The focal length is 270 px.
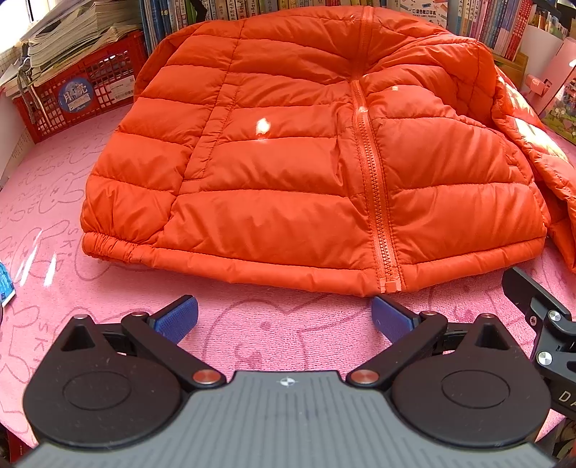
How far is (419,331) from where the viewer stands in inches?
3.08

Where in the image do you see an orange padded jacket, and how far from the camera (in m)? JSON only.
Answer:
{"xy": [288, 151], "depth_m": 0.179}

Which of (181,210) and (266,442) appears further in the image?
(181,210)

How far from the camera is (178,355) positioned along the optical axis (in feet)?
0.221

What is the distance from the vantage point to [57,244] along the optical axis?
0.191m

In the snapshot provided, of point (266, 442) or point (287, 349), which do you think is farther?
point (287, 349)

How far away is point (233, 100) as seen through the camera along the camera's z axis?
9.08 inches

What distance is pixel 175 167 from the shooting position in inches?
7.20

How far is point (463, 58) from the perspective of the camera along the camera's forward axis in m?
0.186

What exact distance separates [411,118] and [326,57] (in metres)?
0.151

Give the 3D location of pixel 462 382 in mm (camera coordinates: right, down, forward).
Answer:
(43, 37, 48)

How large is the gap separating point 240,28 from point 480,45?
0.915ft

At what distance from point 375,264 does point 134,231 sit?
5.82 inches

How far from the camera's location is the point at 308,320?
14.5cm

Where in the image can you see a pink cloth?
[53,202]

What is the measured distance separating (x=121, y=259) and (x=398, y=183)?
182mm

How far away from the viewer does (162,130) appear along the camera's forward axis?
0.650 feet

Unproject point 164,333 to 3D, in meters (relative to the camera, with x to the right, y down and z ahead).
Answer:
(-0.050, 0.041, 0.096)

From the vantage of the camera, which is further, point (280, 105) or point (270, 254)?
point (280, 105)
